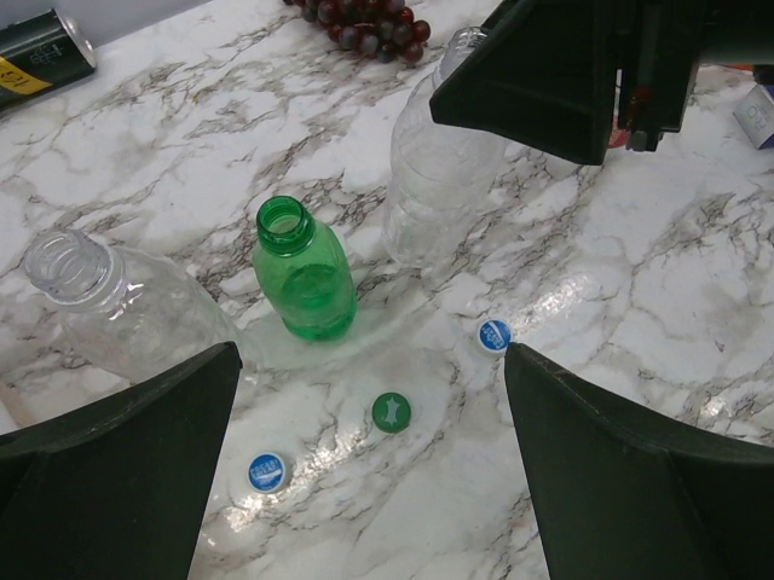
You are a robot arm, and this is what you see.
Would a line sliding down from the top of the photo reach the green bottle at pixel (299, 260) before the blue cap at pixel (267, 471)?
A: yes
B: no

A

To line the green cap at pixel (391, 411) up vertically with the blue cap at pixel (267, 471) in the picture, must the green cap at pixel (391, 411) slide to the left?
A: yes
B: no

A

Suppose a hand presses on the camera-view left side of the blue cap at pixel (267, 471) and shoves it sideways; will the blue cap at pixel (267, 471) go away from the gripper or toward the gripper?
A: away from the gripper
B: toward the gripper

B

